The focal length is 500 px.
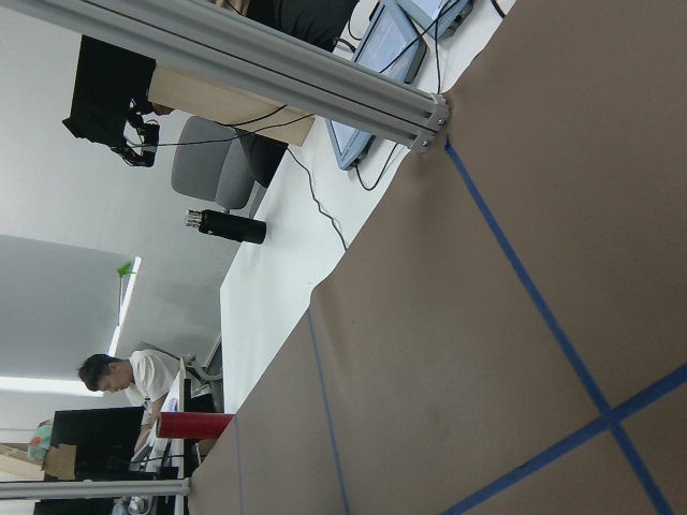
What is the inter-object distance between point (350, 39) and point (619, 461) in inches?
41.15

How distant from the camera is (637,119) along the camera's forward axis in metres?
0.385

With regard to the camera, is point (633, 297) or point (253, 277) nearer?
point (633, 297)

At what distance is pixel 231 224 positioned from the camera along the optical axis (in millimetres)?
1421

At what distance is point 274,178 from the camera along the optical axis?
1493 mm

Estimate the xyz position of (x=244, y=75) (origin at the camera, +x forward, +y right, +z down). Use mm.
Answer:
(503, -102, -183)

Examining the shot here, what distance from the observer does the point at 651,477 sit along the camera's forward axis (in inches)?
13.03

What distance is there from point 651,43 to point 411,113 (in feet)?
0.822

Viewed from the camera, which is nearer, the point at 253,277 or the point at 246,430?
the point at 246,430

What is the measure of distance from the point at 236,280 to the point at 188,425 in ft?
1.746

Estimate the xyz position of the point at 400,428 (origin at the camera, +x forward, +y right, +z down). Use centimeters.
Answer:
(57.7, 6.5, 20.1)

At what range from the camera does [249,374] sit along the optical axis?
138.0 centimetres

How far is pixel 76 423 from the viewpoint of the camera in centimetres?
190.6

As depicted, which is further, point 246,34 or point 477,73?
point 477,73

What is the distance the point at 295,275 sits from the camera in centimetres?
121.1

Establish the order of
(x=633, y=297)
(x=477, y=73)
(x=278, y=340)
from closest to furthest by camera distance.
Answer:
(x=633, y=297) < (x=477, y=73) < (x=278, y=340)

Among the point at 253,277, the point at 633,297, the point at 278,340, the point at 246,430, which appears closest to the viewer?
the point at 633,297

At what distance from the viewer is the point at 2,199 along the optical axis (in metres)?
2.742

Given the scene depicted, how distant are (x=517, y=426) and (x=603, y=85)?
30.1cm

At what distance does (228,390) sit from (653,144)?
4.543ft

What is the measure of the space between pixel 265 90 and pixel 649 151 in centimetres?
35.8

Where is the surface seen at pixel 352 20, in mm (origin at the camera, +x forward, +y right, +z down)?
(1159, 18, -549)

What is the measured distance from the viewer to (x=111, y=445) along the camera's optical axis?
79.11 inches
